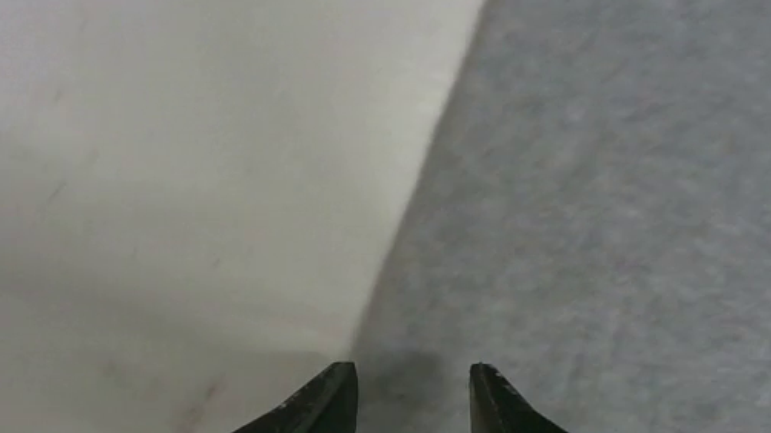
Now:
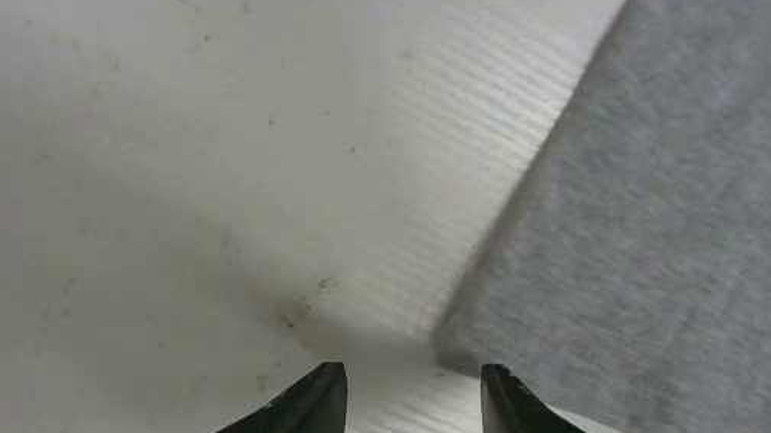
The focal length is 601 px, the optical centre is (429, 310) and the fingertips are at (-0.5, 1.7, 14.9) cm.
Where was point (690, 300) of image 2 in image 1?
[575, 349]
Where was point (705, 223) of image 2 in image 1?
[574, 274]
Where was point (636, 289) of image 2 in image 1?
[521, 342]
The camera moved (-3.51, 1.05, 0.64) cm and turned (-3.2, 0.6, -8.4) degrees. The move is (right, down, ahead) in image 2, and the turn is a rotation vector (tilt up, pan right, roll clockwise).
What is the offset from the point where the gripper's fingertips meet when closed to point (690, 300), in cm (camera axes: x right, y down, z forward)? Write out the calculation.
Match in image 1: (575, 349)
Lens distortion: small
Without the rotation = (575, 349) rotated by (3.2, -0.6, 8.4) degrees = (563, 336)
Parallax in x = 563 − 690 = -127 px
Pixels from centre = 563 − 429 = 134 px
Depth = (focal length × move right − pixels from centre × move ahead) ÷ parallax = (601 × (-3.51) − 134 × 0.64) ÷ (-127) = (-2109.51 − 85.76) ÷ (-127) = -2195.27 ÷ (-127) = 17.3 cm
Right of the camera = (x − centre x) × depth ÷ focal length = (690 − 429) × 17.3 ÷ 601 = 7.5 cm
Down from the camera = (y − centre y) × depth ÷ focal length = (300 − 310) × 17.3 ÷ 601 = -0.3 cm
From the fingertips = (right, down, depth) − fingertips = (7.5, -0.3, 17.3) − (-0.5, 1.7, 14.9) = (8.0, -2.0, 2.4) cm
Between the fingers? no
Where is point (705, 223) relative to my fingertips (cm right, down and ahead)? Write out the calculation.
Match in image 1: (574, 274)
Lens distortion: small
Without the rotation = (574, 274) rotated by (3.2, -0.6, 8.4) degrees = (574, 262)
Parallax in x = 574 − 705 = -131 px
Pixels from centre = 574 − 429 = 145 px
Depth = (focal length × move right − pixels from centre × move ahead) ÷ parallax = (601 × (-3.51) − 145 × 0.64) ÷ (-131) = (-2109.51 − 92.8) ÷ (-131) = -2202.31 ÷ (-131) = 16.8 cm
Right of the camera = (x − centre x) × depth ÷ focal length = (705 − 429) × 16.8 ÷ 601 = 7.7 cm
Down from the camera = (y − centre y) × depth ÷ focal length = (223 − 310) × 16.8 ÷ 601 = -2.4 cm
From the fingertips = (right, down, depth) − fingertips = (7.7, -2.4, 16.8) − (-0.5, 1.7, 14.9) = (8.2, -4.1, 1.9) cm
Between the fingers? no
